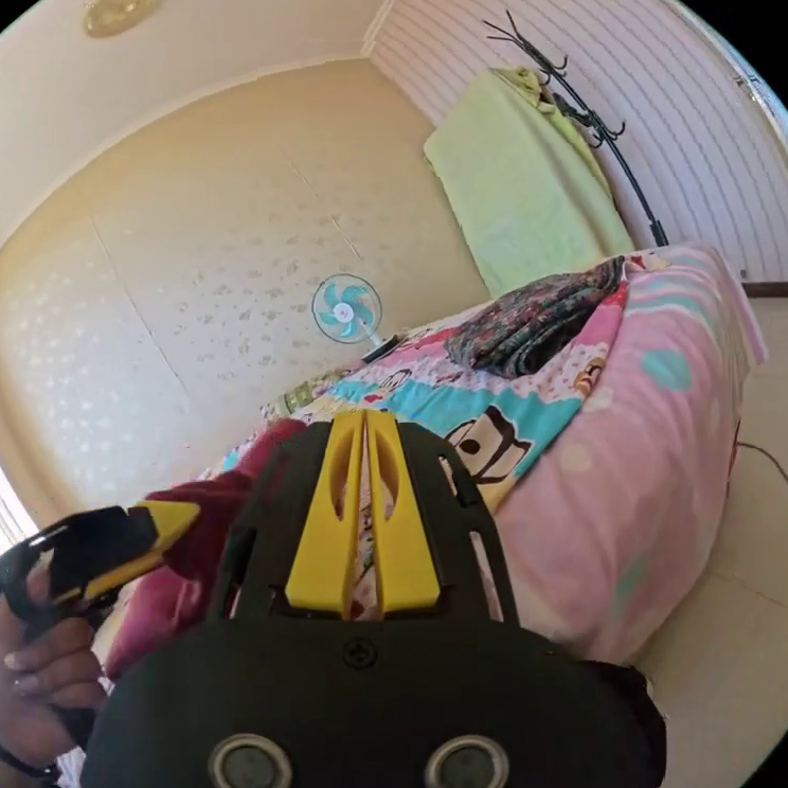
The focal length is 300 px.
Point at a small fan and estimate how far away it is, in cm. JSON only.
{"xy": [346, 309], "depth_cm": 155.8}
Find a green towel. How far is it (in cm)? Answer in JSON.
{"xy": [530, 200], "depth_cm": 132.5}
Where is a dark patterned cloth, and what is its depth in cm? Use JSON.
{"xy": [516, 335], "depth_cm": 43.0}
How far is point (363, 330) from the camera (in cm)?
162.5
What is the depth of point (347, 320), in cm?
158.8
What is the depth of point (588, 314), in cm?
37.9
